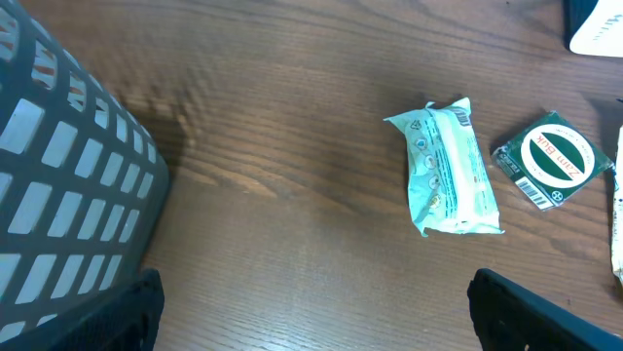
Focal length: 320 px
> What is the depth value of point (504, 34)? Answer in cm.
Its depth is about 32.7 cm.
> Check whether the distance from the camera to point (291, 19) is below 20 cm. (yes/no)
no
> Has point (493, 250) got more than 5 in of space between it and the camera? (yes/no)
yes
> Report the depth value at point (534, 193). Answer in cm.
It's about 26.3 cm away.
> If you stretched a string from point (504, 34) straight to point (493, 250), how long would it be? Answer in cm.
Looks like 22.4 cm.
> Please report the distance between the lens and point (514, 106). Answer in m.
I'd estimate 0.304 m.
